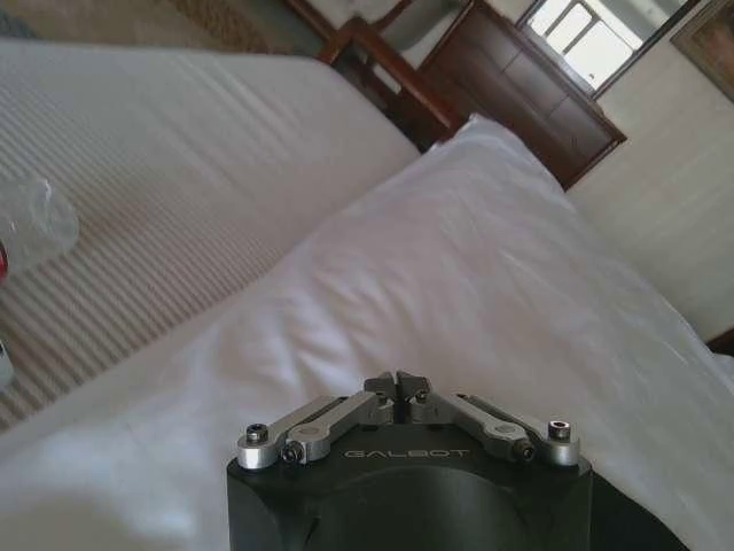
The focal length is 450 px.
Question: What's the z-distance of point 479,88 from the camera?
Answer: Around 2.58m.

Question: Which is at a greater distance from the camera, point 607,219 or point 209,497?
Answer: Point 607,219, I'd say.

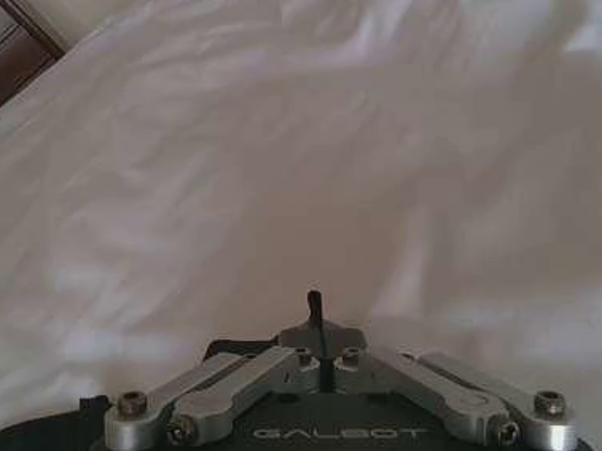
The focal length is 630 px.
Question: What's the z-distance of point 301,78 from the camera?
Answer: Around 0.44m.

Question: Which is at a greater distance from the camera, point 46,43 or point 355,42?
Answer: Point 46,43, I'd say.

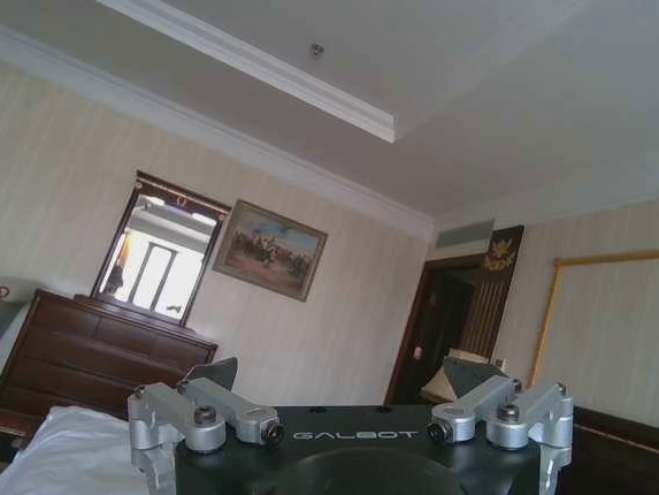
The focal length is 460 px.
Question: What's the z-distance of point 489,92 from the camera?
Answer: Around 2.27m.

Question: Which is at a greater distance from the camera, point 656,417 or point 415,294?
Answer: Point 415,294, I'd say.

